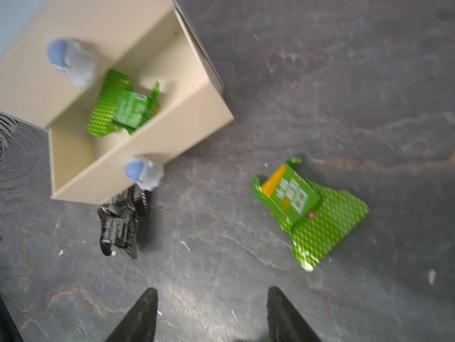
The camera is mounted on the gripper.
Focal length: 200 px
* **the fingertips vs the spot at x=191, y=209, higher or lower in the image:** Lower.
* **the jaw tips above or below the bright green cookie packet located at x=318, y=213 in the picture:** Below.
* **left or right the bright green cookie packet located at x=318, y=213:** Right.
